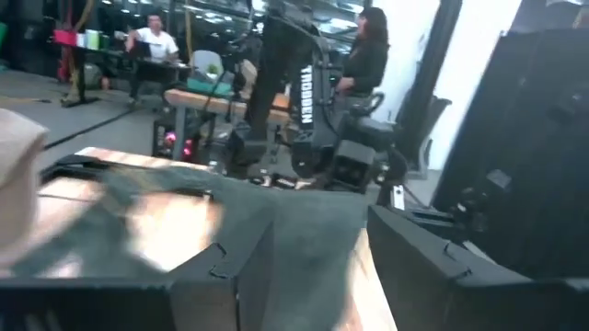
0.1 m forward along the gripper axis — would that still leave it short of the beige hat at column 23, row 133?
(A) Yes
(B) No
A
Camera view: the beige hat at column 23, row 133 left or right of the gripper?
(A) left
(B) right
A
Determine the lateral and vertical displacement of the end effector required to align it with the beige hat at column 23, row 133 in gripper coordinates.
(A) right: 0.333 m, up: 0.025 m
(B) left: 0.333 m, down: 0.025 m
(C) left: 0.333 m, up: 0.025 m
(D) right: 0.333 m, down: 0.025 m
B
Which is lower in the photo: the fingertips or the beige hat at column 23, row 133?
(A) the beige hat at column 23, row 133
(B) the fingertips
B
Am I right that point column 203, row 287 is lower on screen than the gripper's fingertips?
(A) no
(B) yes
B
